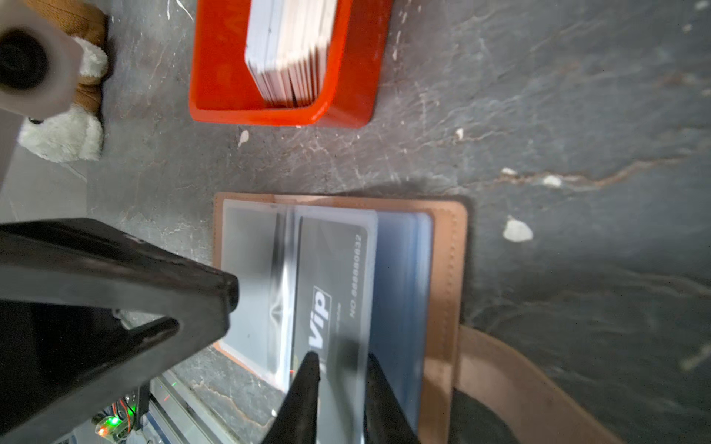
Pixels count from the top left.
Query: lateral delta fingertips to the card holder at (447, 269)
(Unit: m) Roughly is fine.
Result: right 0.04 m
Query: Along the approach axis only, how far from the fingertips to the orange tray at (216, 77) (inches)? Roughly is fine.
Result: 3 in
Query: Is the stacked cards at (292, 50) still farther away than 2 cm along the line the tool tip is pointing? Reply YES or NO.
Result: YES
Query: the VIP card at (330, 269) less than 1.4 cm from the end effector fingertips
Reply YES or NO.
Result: NO
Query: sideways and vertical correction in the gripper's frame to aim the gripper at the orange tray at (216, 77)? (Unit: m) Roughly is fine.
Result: left 0.06 m, then up 0.09 m
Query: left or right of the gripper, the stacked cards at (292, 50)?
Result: left
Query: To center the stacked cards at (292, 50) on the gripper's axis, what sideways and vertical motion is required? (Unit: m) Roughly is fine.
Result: left 0.01 m, then up 0.10 m
